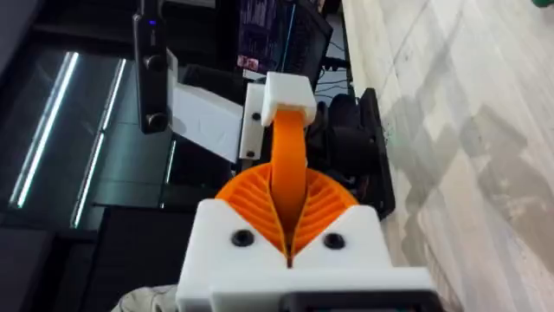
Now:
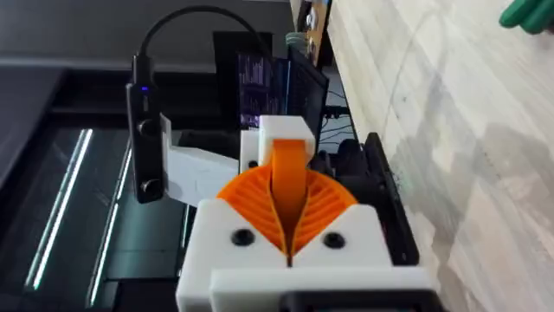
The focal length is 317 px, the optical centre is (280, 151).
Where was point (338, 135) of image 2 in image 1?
[332, 89]
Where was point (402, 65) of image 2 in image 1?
[411, 23]
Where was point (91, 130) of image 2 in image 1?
[77, 53]
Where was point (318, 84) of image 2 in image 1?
[321, 33]
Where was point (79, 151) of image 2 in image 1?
[64, 74]
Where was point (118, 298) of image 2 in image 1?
[104, 222]
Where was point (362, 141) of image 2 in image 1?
[358, 95]
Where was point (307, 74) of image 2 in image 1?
[311, 20]
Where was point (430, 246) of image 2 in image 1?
[404, 200]
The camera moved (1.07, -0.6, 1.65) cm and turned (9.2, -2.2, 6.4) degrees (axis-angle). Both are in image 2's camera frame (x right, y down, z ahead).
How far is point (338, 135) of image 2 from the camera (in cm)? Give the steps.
Same point in image 1: (332, 89)
Lens distortion: small
Corrected for the turn = (332, 89) rotated by (-9.2, 2.2, -6.4) degrees = (339, 134)
Shift in x = 339 - 338 = 1 px, too small to triangulate
Depth by eye ≈ 282.4 cm
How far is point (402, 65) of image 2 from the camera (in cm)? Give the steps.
Same point in image 1: (411, 23)
Lens distortion: small
Corrected for the turn = (411, 23) rotated by (-9.2, 2.2, -6.4) degrees = (406, 64)
Shift in x = 406 - 402 = 4 px, too small to triangulate
Depth by eye ≈ 39.4 cm
